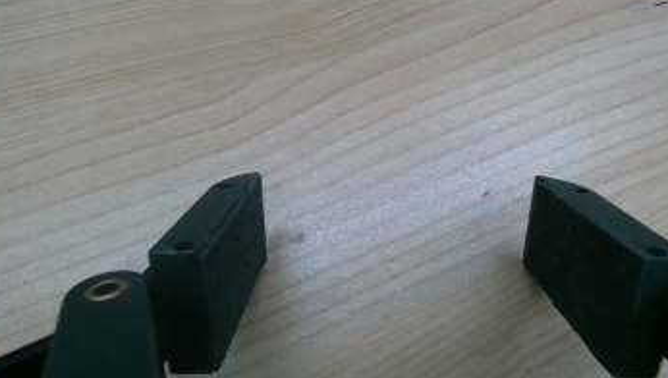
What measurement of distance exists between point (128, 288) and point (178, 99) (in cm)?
7.7

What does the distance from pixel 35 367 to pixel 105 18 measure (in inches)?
5.06

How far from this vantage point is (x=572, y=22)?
0.148 metres

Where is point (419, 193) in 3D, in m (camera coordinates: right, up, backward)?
(0.024, -0.001, -0.114)

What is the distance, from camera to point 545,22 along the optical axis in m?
0.149

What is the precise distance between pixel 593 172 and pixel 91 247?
137mm

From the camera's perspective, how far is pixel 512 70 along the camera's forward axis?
13.6cm

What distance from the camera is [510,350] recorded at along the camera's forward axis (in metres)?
0.092

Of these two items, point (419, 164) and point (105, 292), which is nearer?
point (105, 292)

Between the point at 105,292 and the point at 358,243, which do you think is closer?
the point at 105,292

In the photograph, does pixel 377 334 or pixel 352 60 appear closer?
pixel 377 334

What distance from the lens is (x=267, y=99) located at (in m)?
0.135

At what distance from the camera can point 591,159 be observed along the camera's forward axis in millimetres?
118

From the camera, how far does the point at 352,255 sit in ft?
0.343

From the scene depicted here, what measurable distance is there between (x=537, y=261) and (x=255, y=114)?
9.9cm

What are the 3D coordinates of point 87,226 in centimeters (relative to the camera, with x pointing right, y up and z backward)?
(-6.3, -1.0, -11.1)

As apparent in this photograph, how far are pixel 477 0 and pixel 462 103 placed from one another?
0.180ft

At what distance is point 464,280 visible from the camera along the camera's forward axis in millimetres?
101

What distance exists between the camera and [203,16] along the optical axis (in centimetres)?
15.7

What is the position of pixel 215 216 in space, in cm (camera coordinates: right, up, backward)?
(-2.5, -0.6, -8.9)

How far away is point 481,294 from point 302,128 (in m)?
0.069
